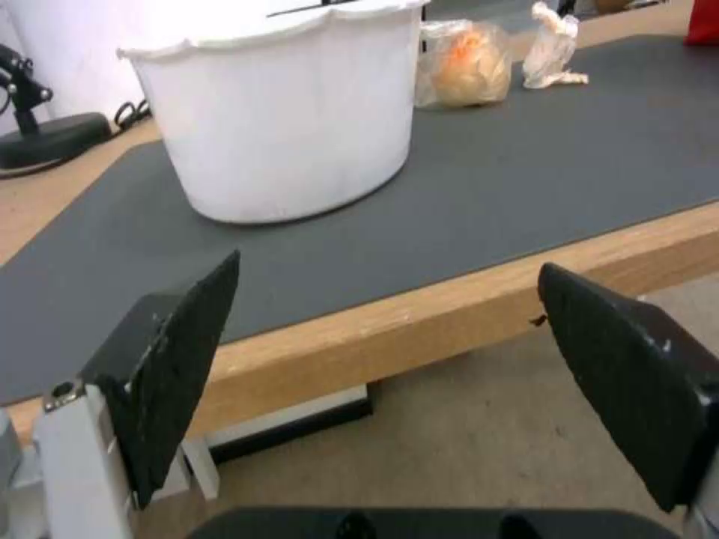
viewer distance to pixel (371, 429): 1.079 m
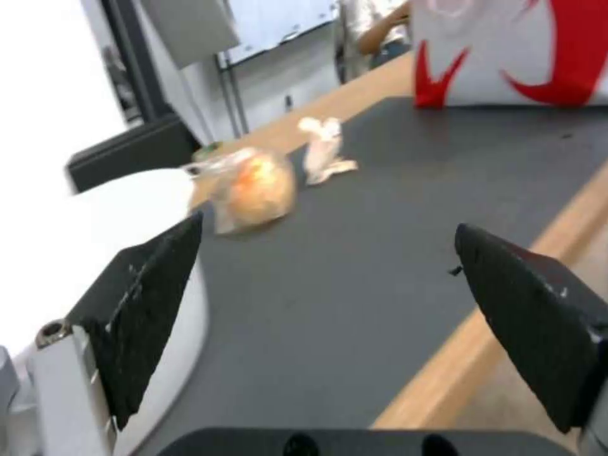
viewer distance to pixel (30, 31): 0.542 m
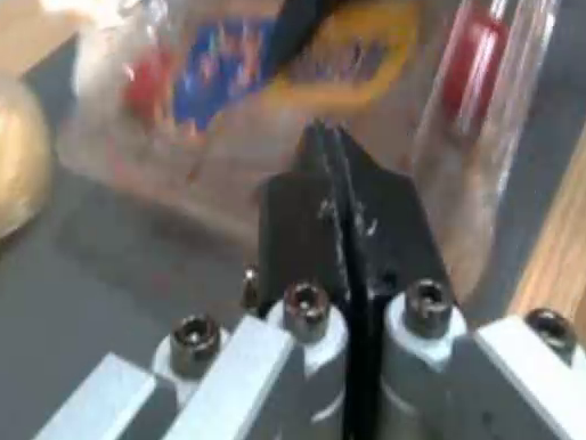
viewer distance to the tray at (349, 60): 0.231 m
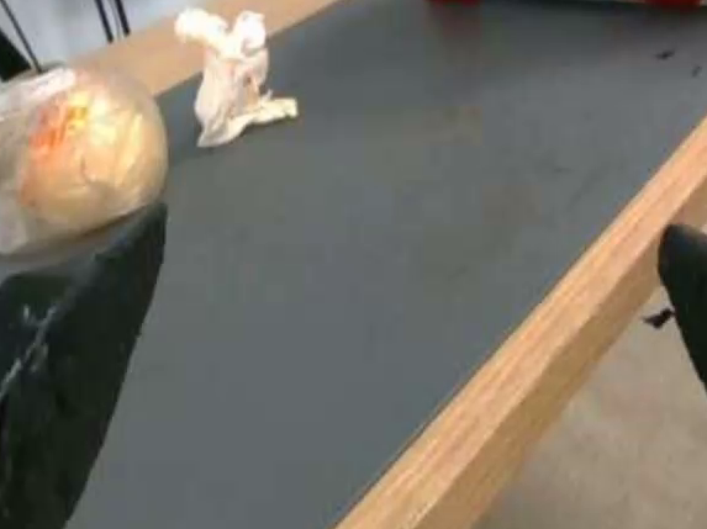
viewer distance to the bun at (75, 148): 0.321 m
